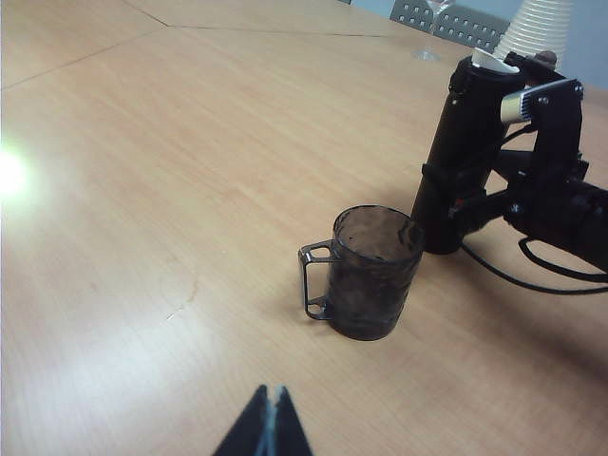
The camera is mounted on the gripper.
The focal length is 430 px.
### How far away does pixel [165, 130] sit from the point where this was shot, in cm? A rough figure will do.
66cm.

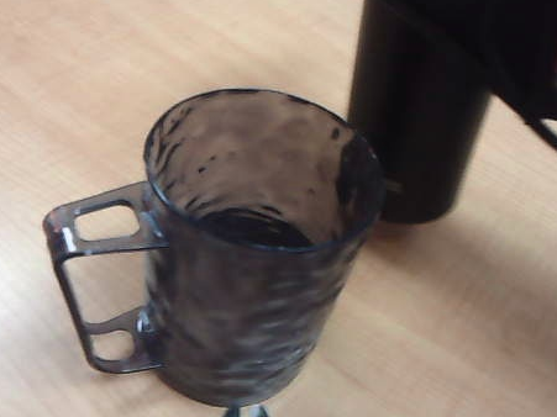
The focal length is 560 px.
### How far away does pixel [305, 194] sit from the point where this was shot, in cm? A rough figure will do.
22cm.

